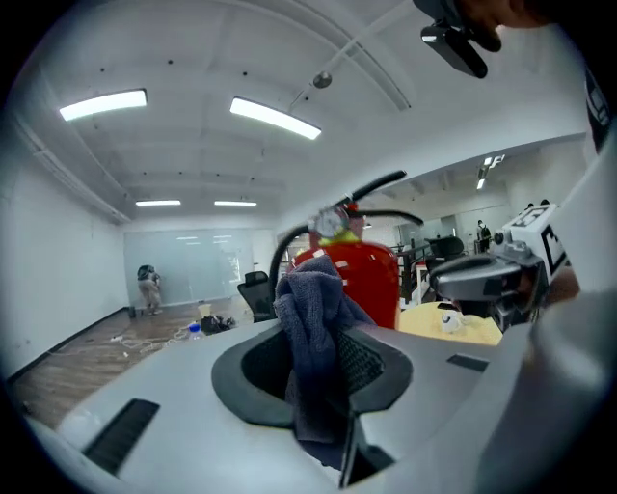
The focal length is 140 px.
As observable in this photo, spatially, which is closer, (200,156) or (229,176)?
(200,156)

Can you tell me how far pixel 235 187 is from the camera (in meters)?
4.130

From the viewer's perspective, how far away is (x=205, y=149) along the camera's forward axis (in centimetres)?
244.2

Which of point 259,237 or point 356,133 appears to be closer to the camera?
point 356,133

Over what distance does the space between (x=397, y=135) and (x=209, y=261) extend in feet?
18.587

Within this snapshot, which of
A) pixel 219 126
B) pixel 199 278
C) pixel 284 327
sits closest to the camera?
pixel 284 327

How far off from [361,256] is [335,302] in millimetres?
52

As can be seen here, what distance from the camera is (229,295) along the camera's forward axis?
426.4 centimetres

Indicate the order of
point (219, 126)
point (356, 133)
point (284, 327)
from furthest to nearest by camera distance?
point (356, 133)
point (219, 126)
point (284, 327)

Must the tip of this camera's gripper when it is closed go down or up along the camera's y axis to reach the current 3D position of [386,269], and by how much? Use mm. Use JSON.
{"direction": "up", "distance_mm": 33}

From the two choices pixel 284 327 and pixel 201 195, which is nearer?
pixel 284 327

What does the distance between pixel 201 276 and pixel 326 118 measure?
519.4 centimetres

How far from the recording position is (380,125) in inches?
81.51

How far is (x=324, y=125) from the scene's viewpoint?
7.951 feet

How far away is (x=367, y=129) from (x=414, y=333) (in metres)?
3.256

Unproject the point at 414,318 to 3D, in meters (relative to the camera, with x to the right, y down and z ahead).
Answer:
(0.618, 0.427, 0.702)

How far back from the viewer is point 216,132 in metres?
2.127

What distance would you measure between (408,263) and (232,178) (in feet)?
15.926

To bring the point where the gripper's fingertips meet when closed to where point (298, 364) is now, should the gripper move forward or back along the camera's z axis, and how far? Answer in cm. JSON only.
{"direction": "back", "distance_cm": 2.6}

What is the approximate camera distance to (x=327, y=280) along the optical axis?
0.097 meters

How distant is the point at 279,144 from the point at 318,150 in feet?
3.159

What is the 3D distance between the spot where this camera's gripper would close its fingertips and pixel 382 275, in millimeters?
66

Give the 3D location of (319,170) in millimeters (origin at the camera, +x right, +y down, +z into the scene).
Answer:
(255, -1942, 3434)

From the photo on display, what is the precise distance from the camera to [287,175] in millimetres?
4151

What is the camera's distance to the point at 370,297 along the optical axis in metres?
0.121

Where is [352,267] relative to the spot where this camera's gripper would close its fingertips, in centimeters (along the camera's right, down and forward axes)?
(3.1, -3.4, 1.9)

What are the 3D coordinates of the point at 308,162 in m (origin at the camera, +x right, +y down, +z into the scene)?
(-0.041, -2.300, 3.644)
